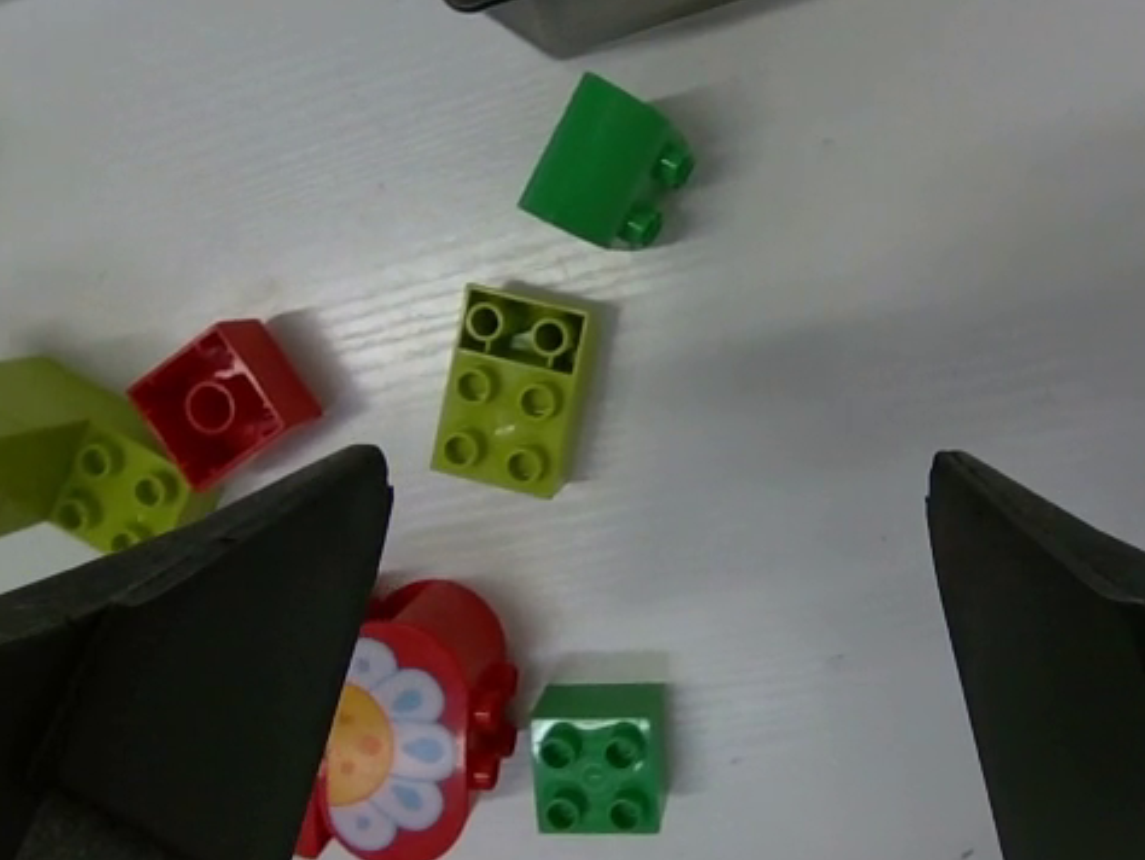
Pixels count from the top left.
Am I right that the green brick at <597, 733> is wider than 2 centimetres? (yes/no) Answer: yes
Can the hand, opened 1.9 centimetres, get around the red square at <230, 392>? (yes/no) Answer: no
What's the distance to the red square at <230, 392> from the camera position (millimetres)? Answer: 233 millimetres
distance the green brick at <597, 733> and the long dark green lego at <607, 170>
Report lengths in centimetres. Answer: 13.8 centimetres
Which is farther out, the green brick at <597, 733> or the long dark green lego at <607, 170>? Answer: the green brick
